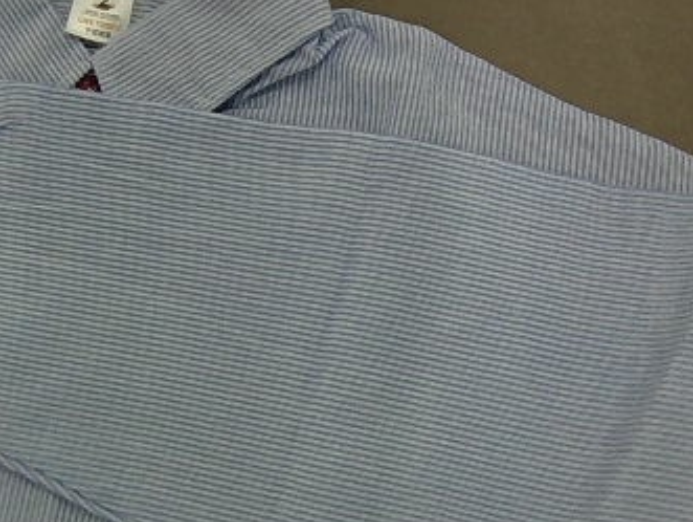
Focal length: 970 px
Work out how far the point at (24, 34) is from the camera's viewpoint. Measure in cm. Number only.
40.6
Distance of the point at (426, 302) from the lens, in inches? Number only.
15.0
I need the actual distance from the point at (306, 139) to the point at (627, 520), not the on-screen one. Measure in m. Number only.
0.187
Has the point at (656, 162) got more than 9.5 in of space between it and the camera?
yes
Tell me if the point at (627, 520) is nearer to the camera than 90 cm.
yes
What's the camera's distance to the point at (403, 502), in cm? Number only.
36.5
